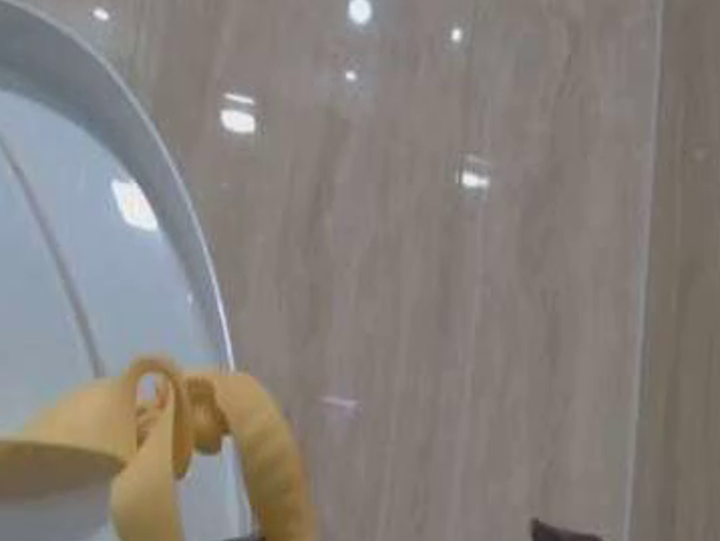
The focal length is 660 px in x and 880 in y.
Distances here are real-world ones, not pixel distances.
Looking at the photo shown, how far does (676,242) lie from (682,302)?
4.3 cm

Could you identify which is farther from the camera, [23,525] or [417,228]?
[417,228]

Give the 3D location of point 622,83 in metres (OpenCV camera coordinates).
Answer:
(0.251, -0.133, 0.629)

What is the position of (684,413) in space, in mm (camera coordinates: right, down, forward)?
(260, 85, 507)

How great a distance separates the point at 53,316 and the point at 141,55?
45.1 cm

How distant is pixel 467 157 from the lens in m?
0.606

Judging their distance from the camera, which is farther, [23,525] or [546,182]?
[546,182]

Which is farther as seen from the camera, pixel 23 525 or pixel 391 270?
pixel 391 270

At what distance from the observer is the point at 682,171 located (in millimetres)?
566

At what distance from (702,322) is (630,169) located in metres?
0.149

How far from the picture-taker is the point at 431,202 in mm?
597

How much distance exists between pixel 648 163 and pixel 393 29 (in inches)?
10.15

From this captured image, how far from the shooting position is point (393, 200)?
0.594m

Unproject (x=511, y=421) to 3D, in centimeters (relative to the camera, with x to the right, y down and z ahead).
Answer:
(13.4, 9.9, 56.7)

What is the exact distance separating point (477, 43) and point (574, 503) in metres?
0.330

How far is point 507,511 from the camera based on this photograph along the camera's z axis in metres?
0.552

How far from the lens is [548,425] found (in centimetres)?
56.9

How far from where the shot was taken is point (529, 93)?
0.623m

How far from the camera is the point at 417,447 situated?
558 millimetres

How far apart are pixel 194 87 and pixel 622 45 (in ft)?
1.324

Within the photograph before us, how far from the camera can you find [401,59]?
61.9 centimetres
